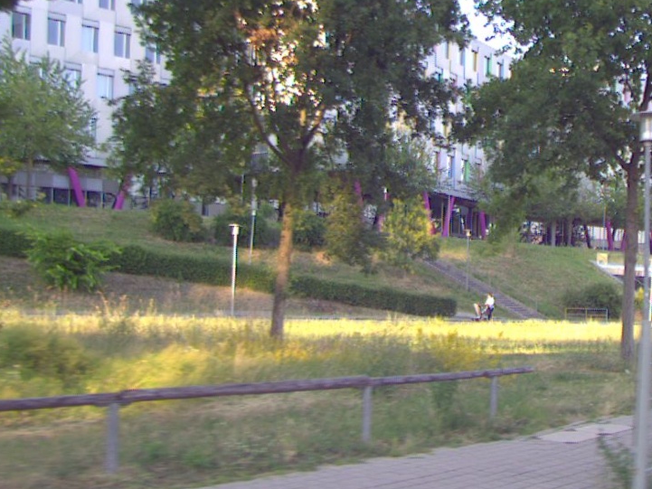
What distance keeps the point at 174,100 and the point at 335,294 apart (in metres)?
36.8

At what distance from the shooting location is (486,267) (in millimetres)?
67152

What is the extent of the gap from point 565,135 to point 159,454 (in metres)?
12.2

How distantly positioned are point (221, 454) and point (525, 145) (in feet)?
37.3

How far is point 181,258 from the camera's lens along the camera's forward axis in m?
51.5

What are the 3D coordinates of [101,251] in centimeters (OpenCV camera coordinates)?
(-1204, 45, 5032)

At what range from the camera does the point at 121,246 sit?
5062 cm

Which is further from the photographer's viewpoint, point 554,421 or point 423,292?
point 423,292

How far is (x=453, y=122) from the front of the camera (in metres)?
19.3

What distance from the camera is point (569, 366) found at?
1632 centimetres

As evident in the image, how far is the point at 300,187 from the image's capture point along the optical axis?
64.3ft

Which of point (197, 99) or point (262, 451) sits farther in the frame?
point (197, 99)

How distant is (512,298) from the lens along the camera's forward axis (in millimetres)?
62331

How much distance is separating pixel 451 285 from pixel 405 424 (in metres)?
53.7

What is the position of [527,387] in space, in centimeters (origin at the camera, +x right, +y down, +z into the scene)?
(301, 204, 1290)

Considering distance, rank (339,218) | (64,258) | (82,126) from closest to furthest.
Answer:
(339,218) → (64,258) → (82,126)

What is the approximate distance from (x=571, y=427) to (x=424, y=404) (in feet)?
5.62

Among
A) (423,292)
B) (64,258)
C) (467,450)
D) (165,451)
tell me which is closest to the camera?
(165,451)

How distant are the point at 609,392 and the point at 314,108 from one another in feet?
34.4

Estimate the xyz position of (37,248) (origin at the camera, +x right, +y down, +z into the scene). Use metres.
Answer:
(-14.41, 0.25, 47.12)

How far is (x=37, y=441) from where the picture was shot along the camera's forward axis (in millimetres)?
7274

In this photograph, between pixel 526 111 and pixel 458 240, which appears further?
pixel 458 240

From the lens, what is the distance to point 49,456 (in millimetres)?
7017
